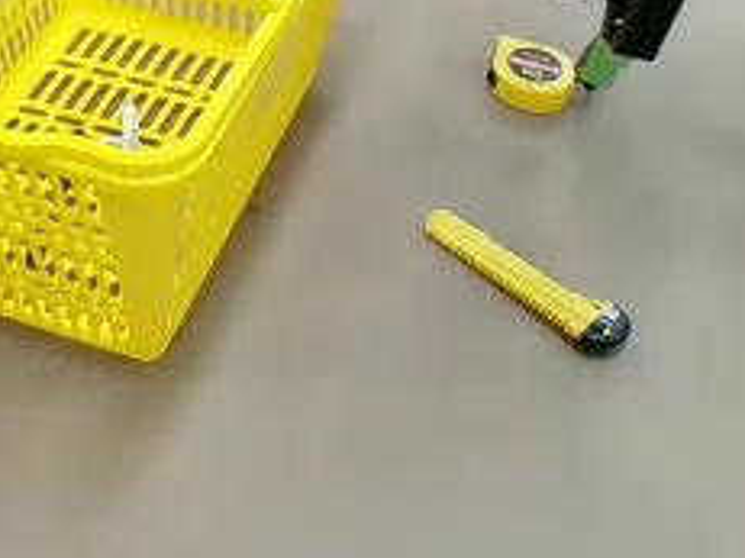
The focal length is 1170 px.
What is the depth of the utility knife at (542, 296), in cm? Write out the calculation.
Physical span ≈ 13.8 cm
Edge pixels: (427, 231), (623, 342)
Span in the image = sqrt((623 - 427)^2 + (342 - 231)^2) = 225 px
Distance = focal length * physical span / span in the image = 1170 * 13.8 / 225 = 71.8 cm
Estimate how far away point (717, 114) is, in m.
0.82
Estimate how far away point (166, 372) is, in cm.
63.7
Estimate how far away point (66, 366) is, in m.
0.64
